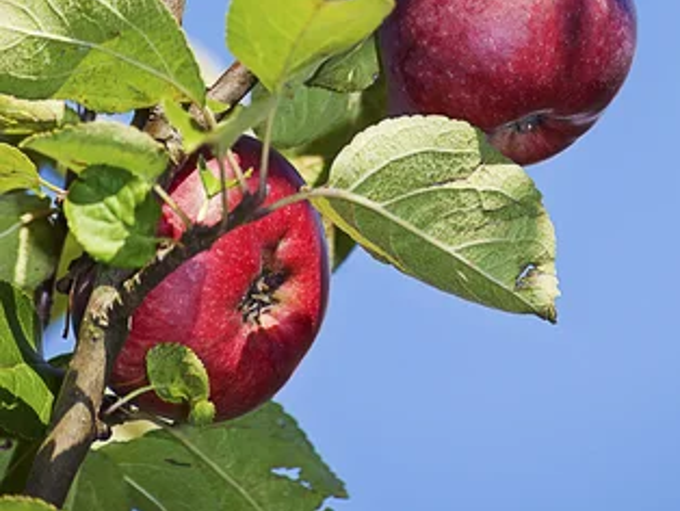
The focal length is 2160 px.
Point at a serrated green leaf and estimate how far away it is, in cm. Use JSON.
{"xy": [447, 213], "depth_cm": 53.5}
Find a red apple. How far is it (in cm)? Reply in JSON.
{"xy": [237, 291], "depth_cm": 57.8}
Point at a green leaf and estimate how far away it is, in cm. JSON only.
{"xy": [256, 503], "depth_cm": 60.7}
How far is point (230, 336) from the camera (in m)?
0.58
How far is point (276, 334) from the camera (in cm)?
58.5
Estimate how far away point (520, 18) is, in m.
0.62
